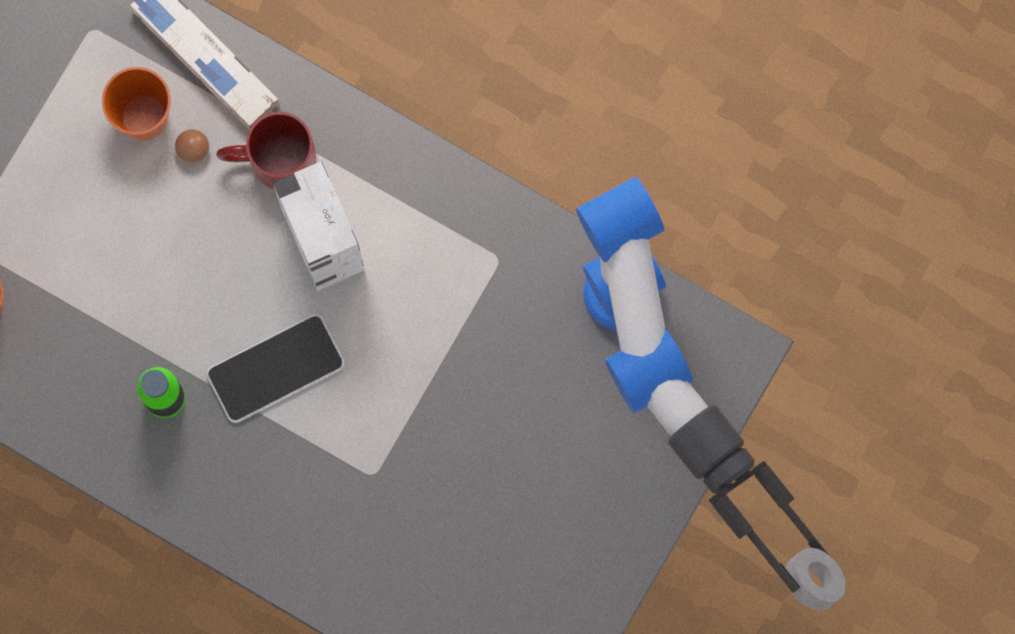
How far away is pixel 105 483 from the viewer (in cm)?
426.3

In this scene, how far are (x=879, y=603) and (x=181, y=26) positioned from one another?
1.257 metres

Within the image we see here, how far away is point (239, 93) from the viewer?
4.291 m

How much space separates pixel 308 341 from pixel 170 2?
42.4 cm

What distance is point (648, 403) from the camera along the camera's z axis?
3.941 m

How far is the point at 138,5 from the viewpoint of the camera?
430.7 centimetres

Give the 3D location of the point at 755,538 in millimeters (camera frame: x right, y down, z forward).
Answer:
(259, 231, 3899)

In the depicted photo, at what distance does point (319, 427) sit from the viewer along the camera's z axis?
427.2 cm

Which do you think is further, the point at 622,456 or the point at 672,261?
the point at 672,261

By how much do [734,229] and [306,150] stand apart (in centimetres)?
83.6

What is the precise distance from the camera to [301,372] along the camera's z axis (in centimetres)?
427.3

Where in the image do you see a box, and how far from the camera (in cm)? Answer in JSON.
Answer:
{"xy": [319, 225], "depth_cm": 412.6}

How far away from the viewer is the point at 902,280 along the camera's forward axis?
4944 millimetres

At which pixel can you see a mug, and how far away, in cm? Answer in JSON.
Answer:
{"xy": [274, 147], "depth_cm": 431.7}

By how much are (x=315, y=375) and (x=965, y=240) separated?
1.083m

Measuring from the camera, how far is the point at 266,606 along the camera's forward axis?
4880 mm

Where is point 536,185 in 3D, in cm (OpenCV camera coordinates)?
(3.8, -17.6, 496.3)

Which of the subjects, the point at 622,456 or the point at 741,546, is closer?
the point at 622,456

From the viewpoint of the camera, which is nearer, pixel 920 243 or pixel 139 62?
pixel 139 62
